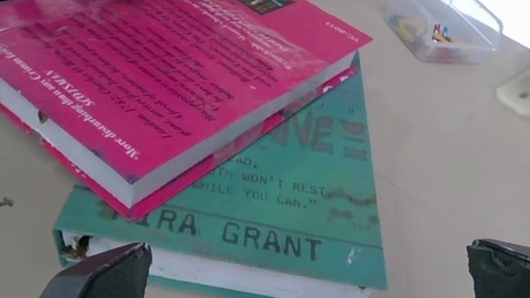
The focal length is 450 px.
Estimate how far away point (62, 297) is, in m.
0.068
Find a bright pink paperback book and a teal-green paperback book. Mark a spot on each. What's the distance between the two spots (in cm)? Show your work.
Bright pink paperback book: at (152, 71), depth ≈ 24.5 cm
Teal-green paperback book: at (285, 210), depth ≈ 23.8 cm
Difference across the image ≈ 10.5 cm
Depth difference = 24.5 - 23.8 = 0.7 cm
Straight-line distance = √(difference across the image² + depth difference²) = √(10.5² + 0.7²) = 10.5 cm
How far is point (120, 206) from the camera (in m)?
0.212
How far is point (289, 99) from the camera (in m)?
0.272
